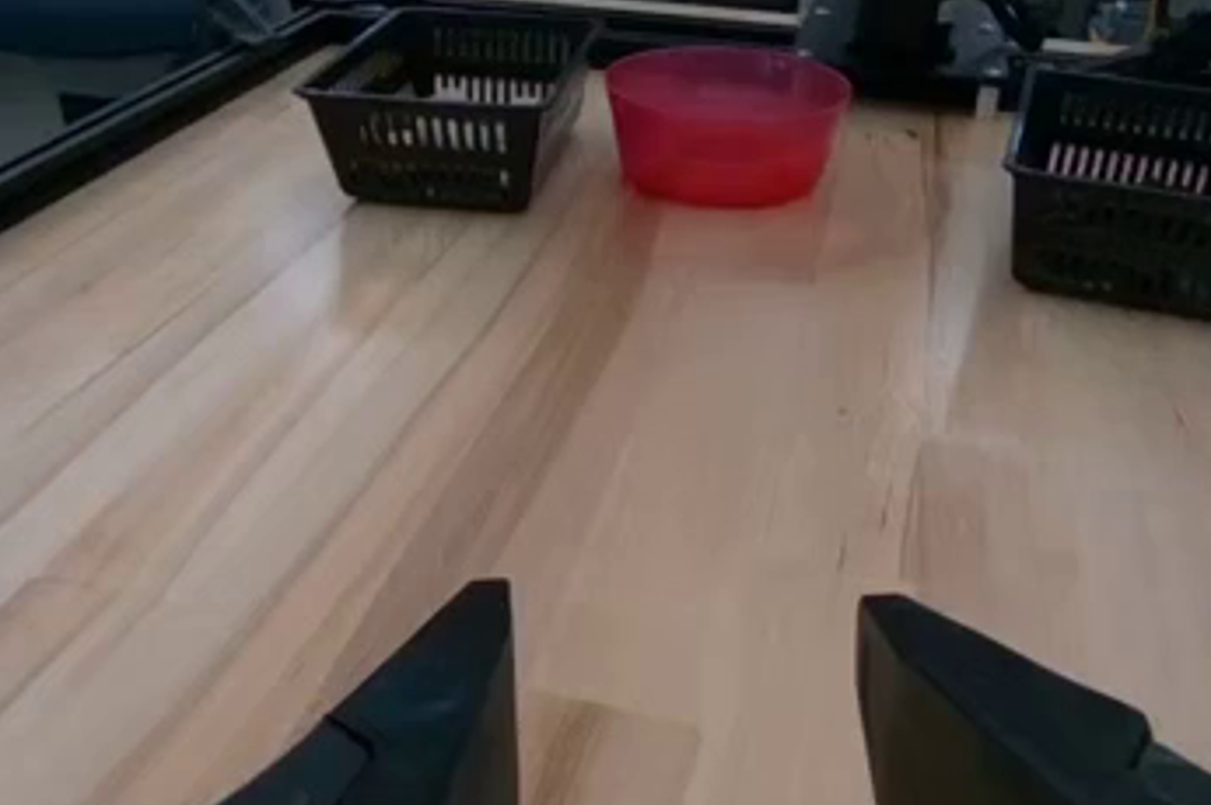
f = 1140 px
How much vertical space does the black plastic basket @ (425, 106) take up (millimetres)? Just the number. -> 54
